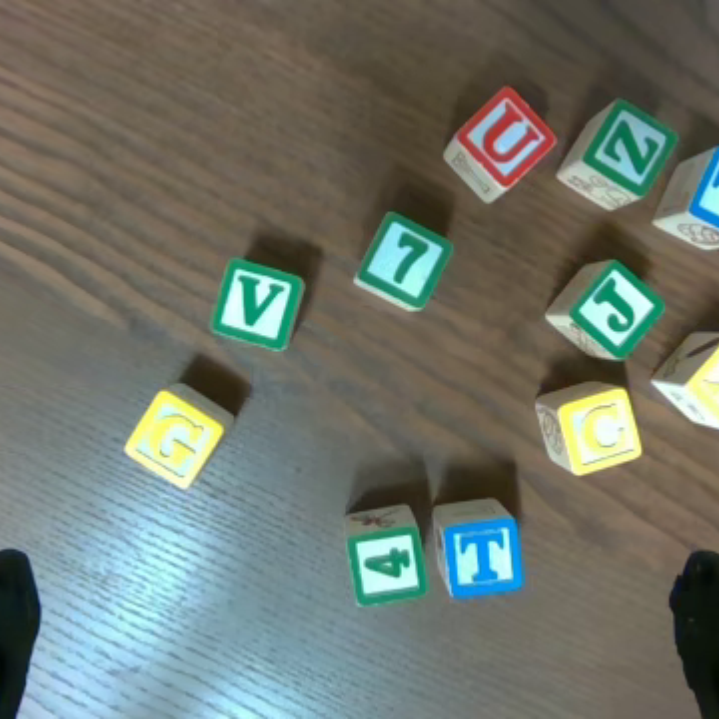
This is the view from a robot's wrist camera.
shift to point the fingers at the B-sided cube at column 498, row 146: Right by 0.059 metres; up by 0.035 metres.
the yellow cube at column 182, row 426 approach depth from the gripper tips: 0.149 metres.
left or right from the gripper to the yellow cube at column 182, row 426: Left.
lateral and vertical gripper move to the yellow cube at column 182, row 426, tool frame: Left by 0.066 metres; down by 0.065 metres.
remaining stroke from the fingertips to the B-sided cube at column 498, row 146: 0.196 metres.
